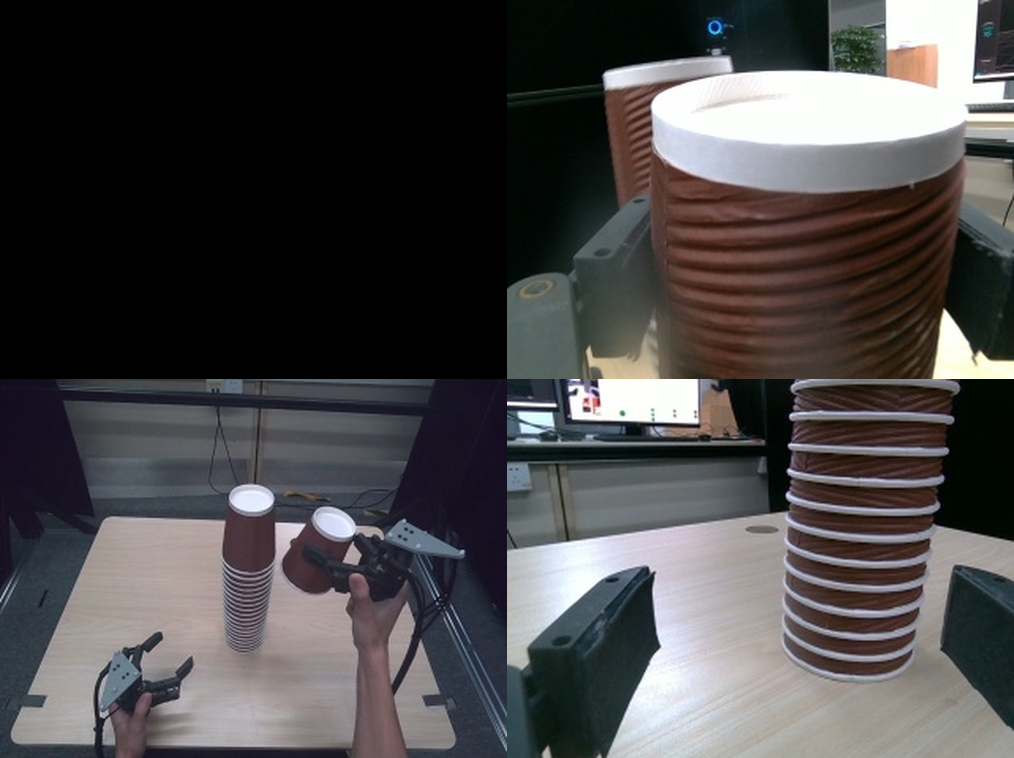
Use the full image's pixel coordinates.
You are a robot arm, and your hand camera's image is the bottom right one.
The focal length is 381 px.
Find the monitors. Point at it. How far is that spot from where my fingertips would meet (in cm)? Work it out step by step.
Where the fingertips would meet: at (796, 585), depth: about 11.2 cm
Monitors: at (628, 388), depth: about 160.5 cm
Forward = object depth - fingertip depth = 160.5 - 11.2 = 149.3 cm
Right of the fingertips: about -56.6 cm
Down from the fingertips: about -74.6 cm
Straight-line distance = sqrt(forward^2 + right^2 + down^2) = sqrt(149.3^2 + (-56.6)^2 + (-74.6)^2) = 176.2 cm
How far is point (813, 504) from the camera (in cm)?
19.9
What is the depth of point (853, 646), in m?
0.212
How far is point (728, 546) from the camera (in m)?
0.471
